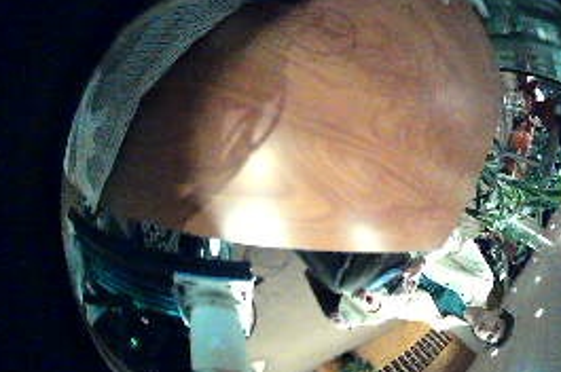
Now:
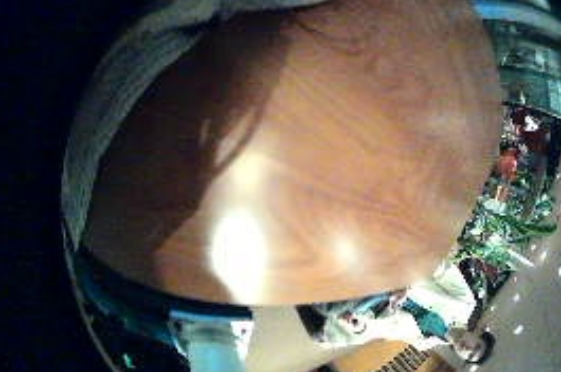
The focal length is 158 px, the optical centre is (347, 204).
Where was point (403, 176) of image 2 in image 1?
[376, 112]
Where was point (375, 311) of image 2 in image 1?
[389, 288]
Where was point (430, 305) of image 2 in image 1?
[447, 282]
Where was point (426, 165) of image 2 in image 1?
[404, 105]
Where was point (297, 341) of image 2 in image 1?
[315, 324]
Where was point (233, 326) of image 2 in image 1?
[233, 287]
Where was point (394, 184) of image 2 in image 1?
[367, 119]
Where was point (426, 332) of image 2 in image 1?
[444, 311]
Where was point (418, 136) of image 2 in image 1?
[385, 74]
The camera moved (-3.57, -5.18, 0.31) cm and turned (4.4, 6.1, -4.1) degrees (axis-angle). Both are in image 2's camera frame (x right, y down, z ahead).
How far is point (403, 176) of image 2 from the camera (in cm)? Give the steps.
Same point in image 1: (376, 112)
Lens distortion: too large to triangulate
Depth by eye ≈ 15.0 cm
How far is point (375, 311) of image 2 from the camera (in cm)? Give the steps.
Same point in image 1: (389, 288)
Lens distortion: too large to triangulate
Depth by eye ≈ 60.5 cm
